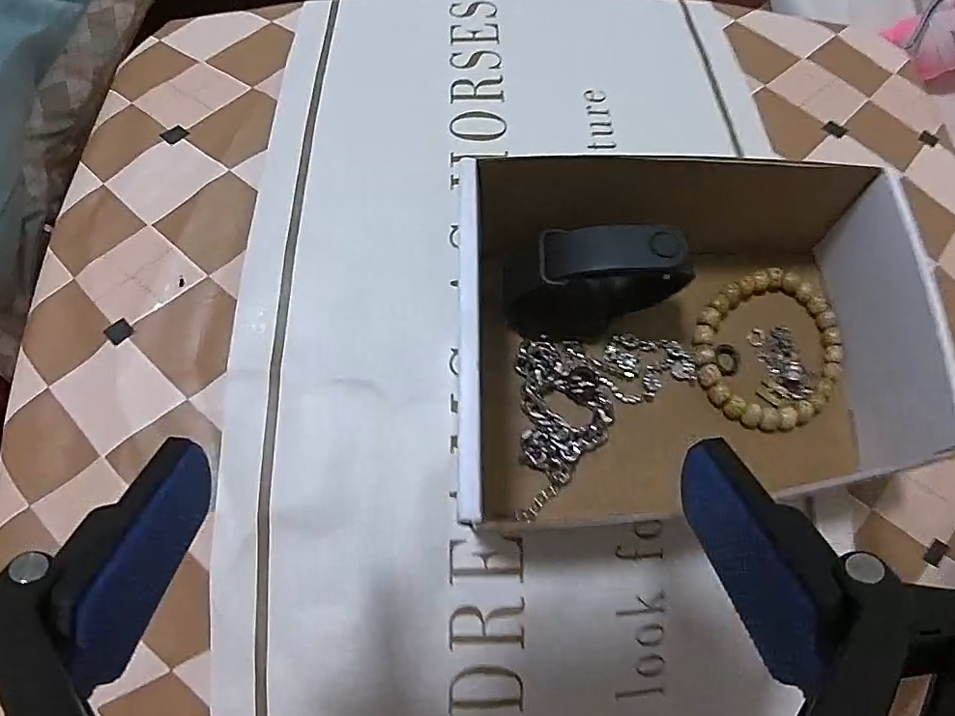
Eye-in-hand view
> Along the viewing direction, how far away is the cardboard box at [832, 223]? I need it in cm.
22.7
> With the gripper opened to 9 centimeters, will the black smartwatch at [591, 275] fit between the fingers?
Yes.
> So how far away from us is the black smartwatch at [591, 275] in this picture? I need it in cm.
20.1
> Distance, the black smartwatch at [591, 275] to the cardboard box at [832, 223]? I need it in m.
0.131
